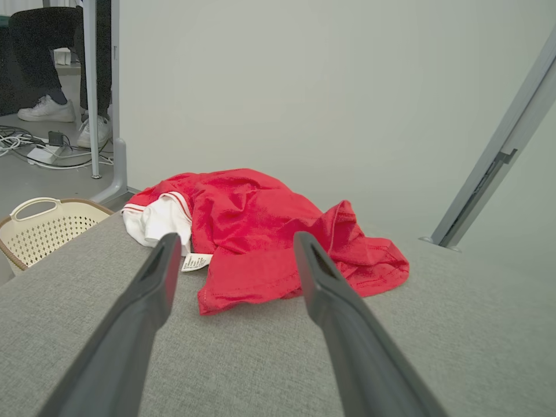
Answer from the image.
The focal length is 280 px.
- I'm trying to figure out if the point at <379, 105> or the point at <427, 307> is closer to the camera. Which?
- The point at <427, 307>
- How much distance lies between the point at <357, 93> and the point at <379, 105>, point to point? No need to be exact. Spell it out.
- Fifty-seven millimetres
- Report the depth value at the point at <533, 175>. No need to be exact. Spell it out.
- Six hundred seventy-seven millimetres
